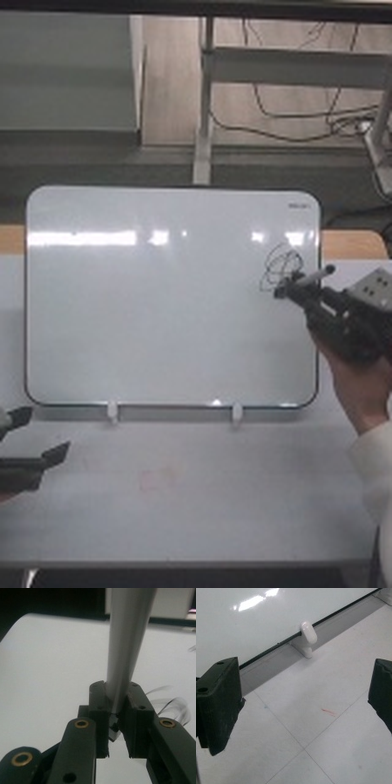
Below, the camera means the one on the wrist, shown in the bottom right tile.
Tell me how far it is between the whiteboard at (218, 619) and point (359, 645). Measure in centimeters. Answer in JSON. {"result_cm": 16.0}
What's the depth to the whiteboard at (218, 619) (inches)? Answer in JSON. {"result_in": 5.8}
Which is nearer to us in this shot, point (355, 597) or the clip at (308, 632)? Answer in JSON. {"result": "clip at (308, 632)"}
